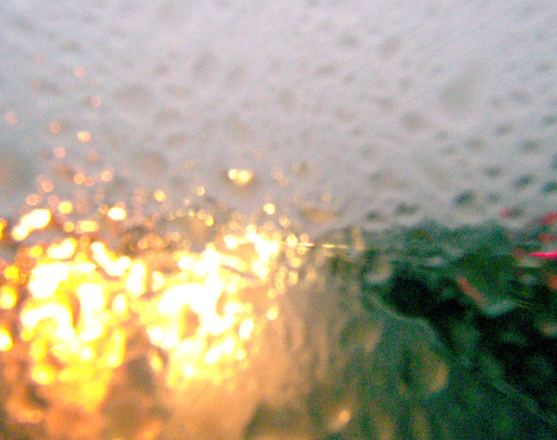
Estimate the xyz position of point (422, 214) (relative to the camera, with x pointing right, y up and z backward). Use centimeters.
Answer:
(1673, 54, -5001)

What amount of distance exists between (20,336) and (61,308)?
3701 mm

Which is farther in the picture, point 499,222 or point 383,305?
point 499,222

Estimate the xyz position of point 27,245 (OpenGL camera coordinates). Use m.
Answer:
(-44.95, -4.79, -78.80)

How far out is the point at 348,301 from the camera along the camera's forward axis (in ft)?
36.7

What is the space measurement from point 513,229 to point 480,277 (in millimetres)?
51918

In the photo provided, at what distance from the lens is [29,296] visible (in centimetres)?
1546

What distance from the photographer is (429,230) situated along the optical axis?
4988cm

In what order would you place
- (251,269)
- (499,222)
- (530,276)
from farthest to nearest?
(499,222), (530,276), (251,269)

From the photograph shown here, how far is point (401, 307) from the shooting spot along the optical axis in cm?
1006

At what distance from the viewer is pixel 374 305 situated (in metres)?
10.5

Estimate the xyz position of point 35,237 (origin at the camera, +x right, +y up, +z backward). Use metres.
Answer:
(-43.83, -3.38, -79.22)

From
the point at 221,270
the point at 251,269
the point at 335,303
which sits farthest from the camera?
the point at 221,270

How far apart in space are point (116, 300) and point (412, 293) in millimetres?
8980

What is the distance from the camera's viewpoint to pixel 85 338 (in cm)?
796

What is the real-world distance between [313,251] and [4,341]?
1675 inches

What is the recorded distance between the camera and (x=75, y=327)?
925cm

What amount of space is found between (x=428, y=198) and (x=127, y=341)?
4677 centimetres

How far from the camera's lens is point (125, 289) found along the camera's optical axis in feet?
55.4

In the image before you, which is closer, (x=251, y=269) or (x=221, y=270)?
(x=251, y=269)

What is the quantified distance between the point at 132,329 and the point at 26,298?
8.78m

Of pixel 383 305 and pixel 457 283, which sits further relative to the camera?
pixel 383 305

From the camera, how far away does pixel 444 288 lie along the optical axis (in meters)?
9.12
